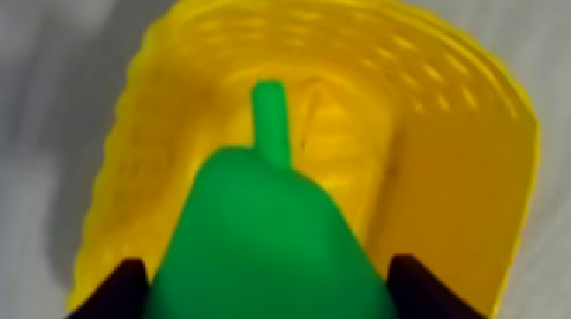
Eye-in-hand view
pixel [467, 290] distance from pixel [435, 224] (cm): 5
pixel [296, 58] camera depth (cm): 32
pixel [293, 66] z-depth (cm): 32
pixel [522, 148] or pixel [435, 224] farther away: pixel [435, 224]
